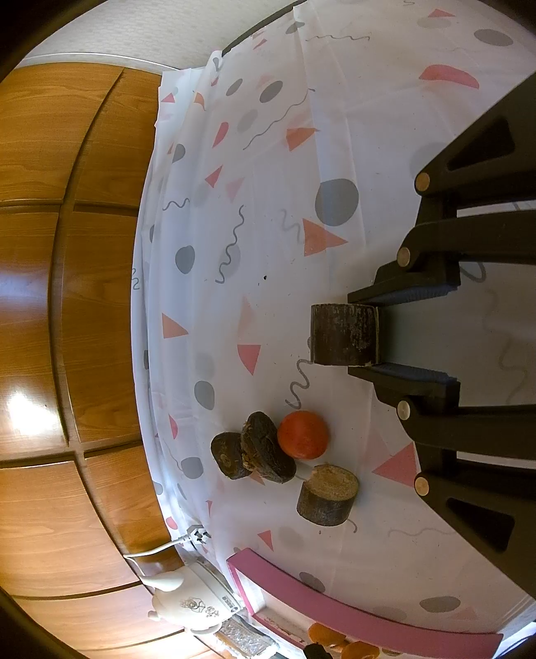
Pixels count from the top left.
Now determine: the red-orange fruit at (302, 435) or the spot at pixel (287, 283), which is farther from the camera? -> The spot at pixel (287, 283)
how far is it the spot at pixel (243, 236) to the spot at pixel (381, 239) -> 0.112 metres
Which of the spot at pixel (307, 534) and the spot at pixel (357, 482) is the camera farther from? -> The spot at pixel (307, 534)
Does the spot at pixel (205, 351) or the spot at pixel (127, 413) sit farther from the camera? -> The spot at pixel (127, 413)
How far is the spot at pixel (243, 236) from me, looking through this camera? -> 0.186 metres
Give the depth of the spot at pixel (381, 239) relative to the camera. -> 0.114 metres
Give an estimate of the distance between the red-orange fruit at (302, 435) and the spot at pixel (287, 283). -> 0.092 metres
